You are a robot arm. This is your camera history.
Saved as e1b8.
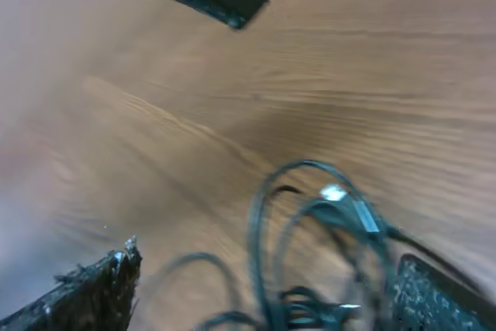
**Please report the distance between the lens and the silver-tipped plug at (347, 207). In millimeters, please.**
248

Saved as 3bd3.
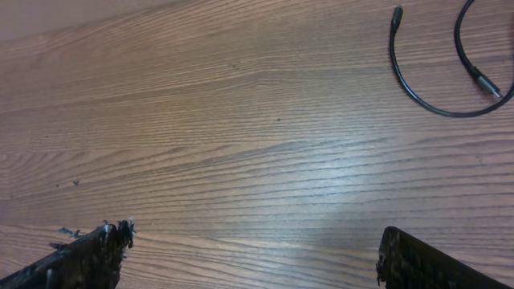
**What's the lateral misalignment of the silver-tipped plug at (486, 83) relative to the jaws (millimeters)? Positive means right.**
240

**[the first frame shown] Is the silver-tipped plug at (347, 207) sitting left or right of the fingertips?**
right

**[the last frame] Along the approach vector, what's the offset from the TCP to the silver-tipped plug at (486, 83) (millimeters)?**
201

